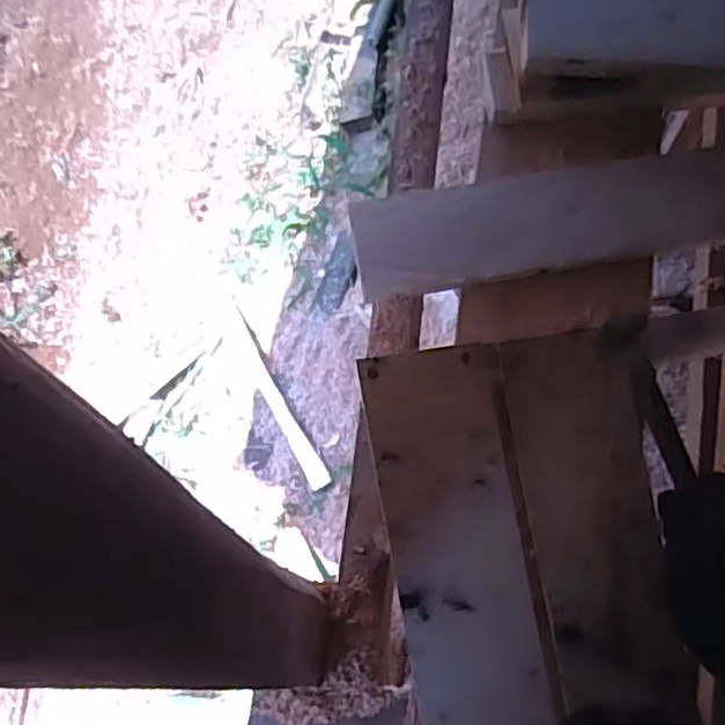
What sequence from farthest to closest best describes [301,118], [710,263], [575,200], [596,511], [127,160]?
[127,160]
[301,118]
[710,263]
[575,200]
[596,511]

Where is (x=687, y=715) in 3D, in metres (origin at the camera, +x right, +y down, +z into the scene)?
(0.213, 0.232, 0.425)

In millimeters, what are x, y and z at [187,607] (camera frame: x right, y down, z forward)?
(-70, 101, 299)

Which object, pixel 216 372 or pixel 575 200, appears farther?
pixel 216 372

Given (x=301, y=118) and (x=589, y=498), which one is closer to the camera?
(x=589, y=498)

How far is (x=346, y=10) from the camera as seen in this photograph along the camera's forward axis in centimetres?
224.0

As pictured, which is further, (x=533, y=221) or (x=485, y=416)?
(x=533, y=221)

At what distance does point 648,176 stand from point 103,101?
2.215m

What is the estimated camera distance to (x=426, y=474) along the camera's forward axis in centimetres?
49.7

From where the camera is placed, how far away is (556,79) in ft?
2.234

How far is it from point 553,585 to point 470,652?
2.88 inches

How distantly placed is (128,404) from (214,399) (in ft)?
0.785

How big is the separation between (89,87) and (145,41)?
9.64 inches

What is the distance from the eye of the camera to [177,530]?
0.305m

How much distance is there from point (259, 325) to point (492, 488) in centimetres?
154.6

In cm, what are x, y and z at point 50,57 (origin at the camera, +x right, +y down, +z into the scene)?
(-90.7, -88.5, 256.0)

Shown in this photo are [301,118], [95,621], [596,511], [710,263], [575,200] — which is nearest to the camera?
[95,621]

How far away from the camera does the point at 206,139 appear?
2433 millimetres

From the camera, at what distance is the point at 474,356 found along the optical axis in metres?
0.513

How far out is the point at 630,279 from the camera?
25.48 inches

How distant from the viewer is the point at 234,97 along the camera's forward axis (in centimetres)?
244.3

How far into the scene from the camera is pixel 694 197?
2.131ft

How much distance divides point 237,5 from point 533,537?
2520mm
